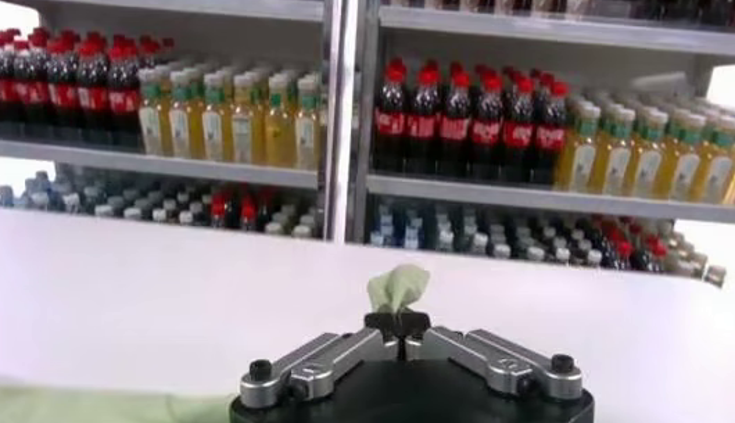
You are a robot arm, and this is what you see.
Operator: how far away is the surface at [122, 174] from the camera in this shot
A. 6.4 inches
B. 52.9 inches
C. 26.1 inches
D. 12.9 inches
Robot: B.
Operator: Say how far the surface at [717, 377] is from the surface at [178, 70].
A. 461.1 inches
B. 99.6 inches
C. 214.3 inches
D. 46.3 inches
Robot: D.
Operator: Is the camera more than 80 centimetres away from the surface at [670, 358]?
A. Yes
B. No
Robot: B.
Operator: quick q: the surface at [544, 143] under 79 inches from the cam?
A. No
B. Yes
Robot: B.
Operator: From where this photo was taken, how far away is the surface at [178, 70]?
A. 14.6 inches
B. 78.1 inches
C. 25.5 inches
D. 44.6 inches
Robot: D.
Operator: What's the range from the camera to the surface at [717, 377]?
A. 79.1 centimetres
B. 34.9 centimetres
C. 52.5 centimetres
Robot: B.
